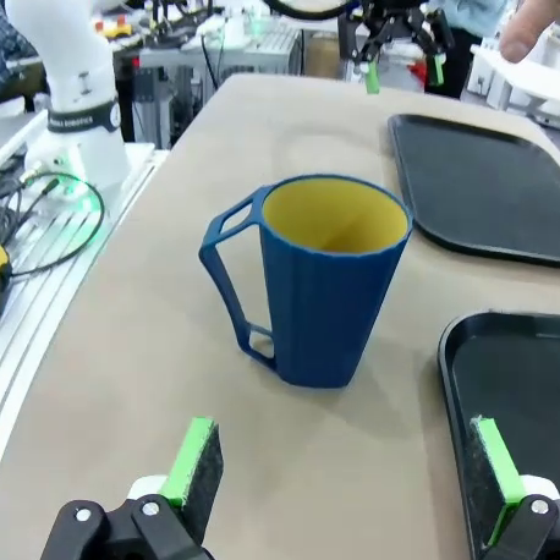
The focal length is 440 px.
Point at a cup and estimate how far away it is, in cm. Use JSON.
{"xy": [335, 231], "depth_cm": 26.3}
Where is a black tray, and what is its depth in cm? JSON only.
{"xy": [528, 372], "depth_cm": 31.0}
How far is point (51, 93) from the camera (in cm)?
51.4
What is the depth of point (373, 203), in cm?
24.6
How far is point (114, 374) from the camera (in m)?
0.26
